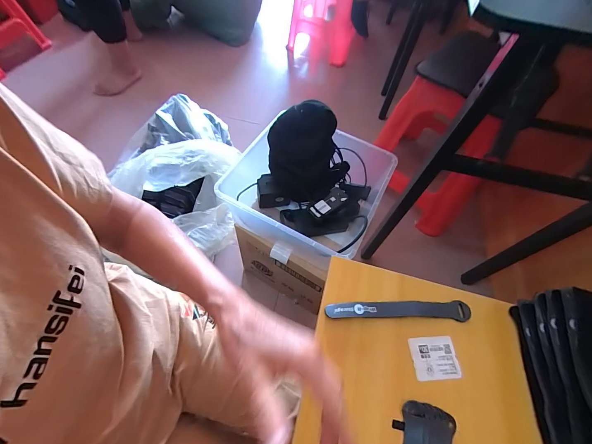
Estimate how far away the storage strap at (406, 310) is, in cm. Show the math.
Edge pixels: (324, 307), (470, 311)
Actual size ≈ 19.6 cm
Apparent size = √((470 − 324)² + (311 − 307)²) = 146 px
Focal length ≈ 280 px
Depth = focal length × actual size / apparent size = 280 × 19.6 / 146 = 37.6 cm
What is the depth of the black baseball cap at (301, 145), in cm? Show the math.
Edge pixels: (303, 101), (303, 202)
Actual size ≈ 23.3 cm
Apparent size = 202 − 101 = 101 px
Depth = focal length × actual size / apparent size = 280 × 23.3 / 101 = 64.6 cm
